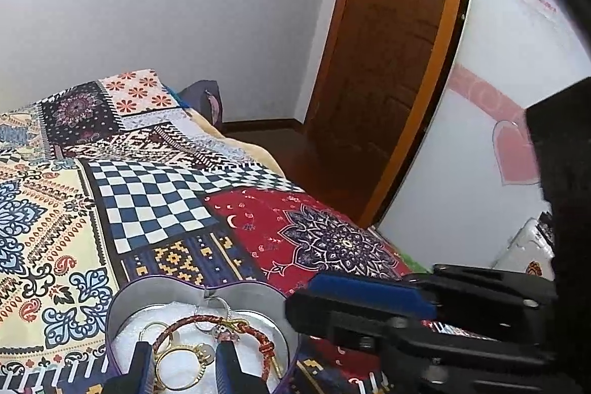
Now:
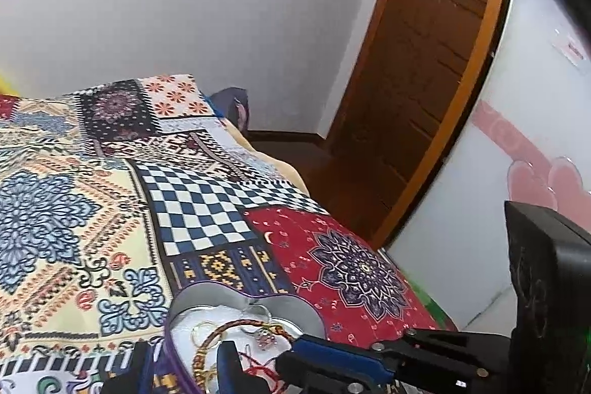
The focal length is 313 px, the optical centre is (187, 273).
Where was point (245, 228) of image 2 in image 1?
[205, 214]
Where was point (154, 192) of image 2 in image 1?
[104, 188]
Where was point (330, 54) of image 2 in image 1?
[299, 36]
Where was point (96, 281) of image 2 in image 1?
[40, 289]
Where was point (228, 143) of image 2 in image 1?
[194, 133]
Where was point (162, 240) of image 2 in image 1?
[112, 237]
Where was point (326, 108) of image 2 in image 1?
[301, 94]
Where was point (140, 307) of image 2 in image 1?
[88, 312]
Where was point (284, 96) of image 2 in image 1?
[256, 84]
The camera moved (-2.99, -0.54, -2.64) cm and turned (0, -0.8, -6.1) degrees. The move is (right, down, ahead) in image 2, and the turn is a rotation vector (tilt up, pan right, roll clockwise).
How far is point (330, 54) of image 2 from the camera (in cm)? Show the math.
Same point in image 1: (299, 36)
Lens distortion: too large to triangulate
Depth: about 141.4 cm
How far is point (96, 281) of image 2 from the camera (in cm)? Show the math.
Same point in image 1: (40, 289)
Lens distortion: too large to triangulate
Depth: about 21.9 cm
